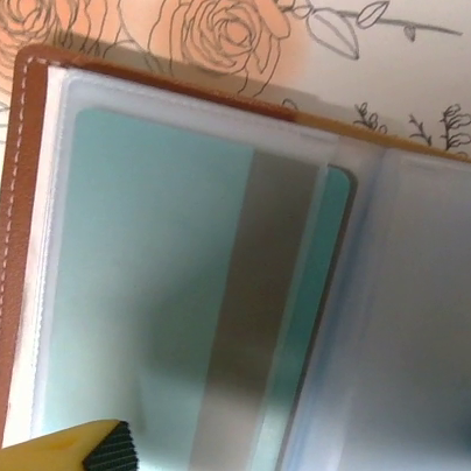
[request] wrist camera: gripper needs up or down to point at the teal credit card located at (150, 254)?
[reply] up
[request] Which side would I find the teal credit card located at (150, 254) on relative to my fingers, left or right?
[reply] left
[request] What move in the plane normal to the approach direction makes the tool tip face the card holder located at (11, 254) head-on, in centimetres?
[reply] left by 6.9 cm, then up by 3.0 cm
[request] Along the approach direction, how far must the gripper still advance to reach the teal credit card located at (150, 254), in centimetres?
[reply] 1.4 cm
